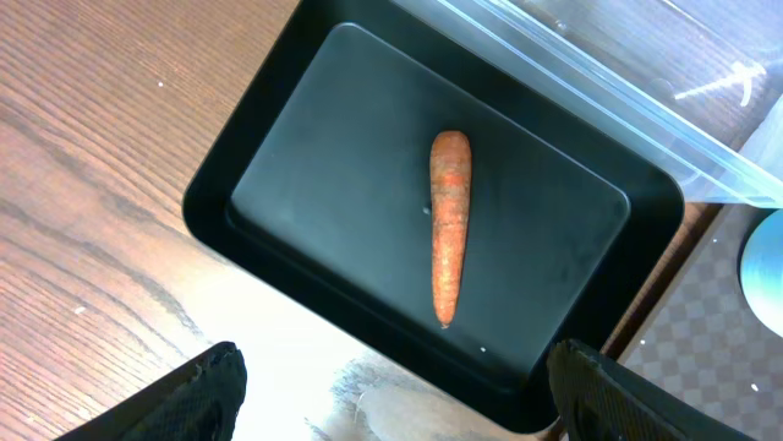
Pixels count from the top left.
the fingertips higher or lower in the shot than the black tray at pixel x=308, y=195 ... Lower
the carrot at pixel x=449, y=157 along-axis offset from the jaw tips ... 17.4 centimetres
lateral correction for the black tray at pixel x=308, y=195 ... Left
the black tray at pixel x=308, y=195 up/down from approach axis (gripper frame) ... Down by 3.4 centimetres
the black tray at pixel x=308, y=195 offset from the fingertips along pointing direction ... 18.8 centimetres
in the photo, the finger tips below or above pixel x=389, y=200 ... Below
